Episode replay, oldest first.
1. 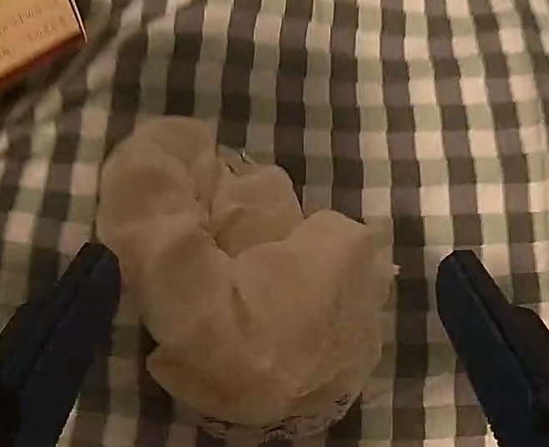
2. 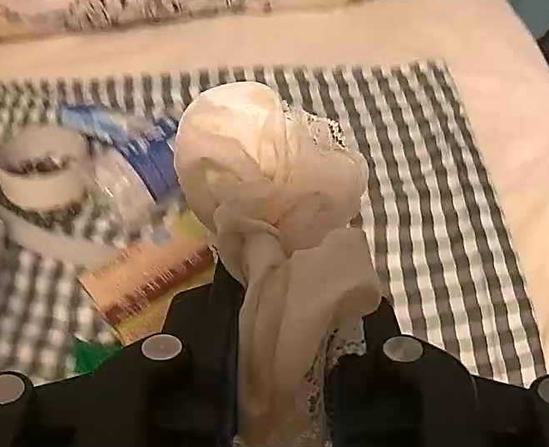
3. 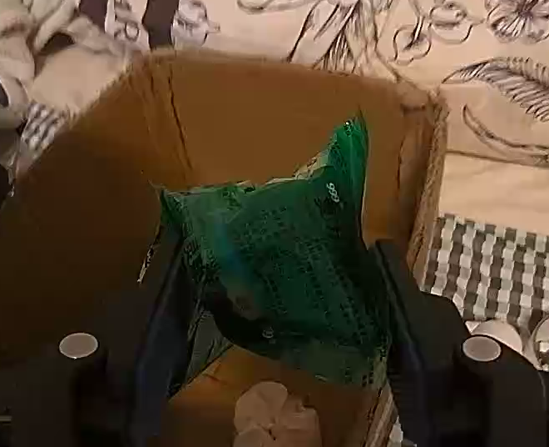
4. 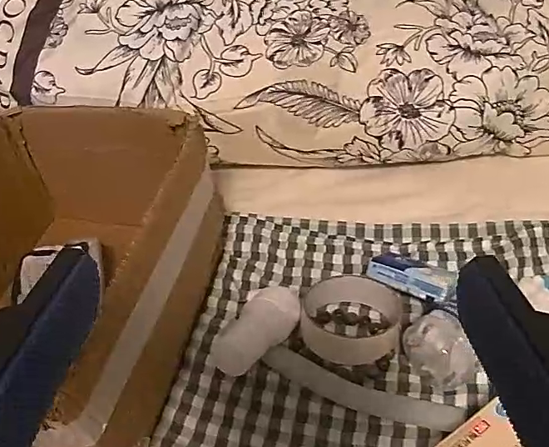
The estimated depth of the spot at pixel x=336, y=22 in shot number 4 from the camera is 54cm.
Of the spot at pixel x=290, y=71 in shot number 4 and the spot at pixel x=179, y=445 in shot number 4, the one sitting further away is the spot at pixel x=290, y=71 in shot number 4.
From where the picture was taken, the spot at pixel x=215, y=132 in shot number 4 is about 56cm away.
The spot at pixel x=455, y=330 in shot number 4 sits 36cm from the camera.
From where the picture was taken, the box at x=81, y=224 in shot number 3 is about 34cm away.
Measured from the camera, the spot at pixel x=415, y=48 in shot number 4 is 53cm away.
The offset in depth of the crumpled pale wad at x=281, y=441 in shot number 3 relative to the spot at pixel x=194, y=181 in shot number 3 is -18cm.
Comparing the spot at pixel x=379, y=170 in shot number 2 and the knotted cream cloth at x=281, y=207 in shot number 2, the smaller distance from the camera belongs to the knotted cream cloth at x=281, y=207 in shot number 2.
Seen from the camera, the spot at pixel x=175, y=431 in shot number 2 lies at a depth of 7cm.
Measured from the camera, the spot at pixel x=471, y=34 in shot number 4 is 53cm away.
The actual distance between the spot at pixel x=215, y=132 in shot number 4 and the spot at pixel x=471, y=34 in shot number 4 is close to 31cm.
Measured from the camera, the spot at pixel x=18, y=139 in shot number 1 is 16cm away.
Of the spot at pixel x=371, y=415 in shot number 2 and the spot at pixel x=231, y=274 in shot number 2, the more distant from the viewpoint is the spot at pixel x=231, y=274 in shot number 2.
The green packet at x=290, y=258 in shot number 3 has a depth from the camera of 11cm.
